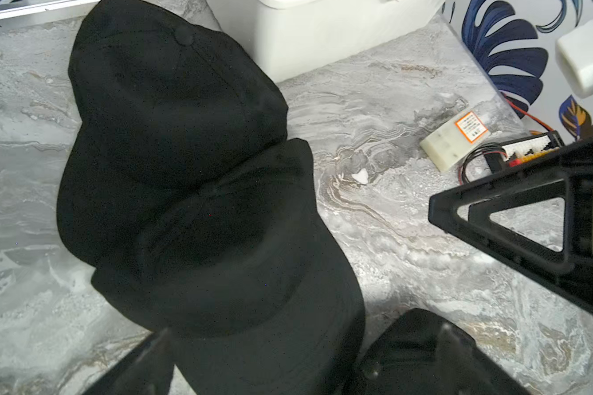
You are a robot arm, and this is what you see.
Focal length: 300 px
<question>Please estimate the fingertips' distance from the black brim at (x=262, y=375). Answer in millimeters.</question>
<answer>about 202 millimeters</answer>
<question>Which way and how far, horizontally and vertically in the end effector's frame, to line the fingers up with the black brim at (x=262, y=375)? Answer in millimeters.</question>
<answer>40 millimeters to the left, then 172 millimeters down</answer>
